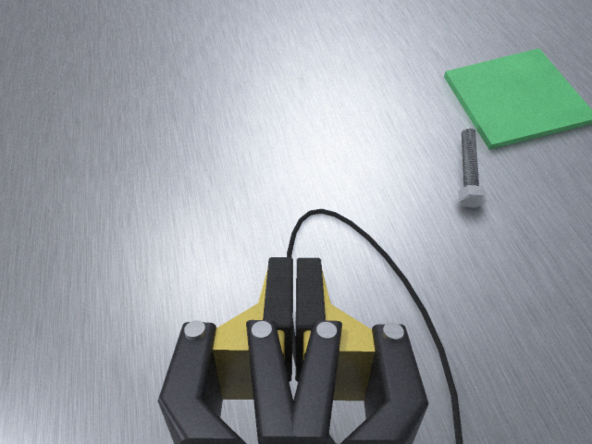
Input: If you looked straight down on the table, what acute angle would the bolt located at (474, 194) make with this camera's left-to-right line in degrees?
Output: ~81°
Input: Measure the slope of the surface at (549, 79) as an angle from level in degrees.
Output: ~0°
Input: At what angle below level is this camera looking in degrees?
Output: ~61°
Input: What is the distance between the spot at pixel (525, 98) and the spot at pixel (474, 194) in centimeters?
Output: ~11 centimetres
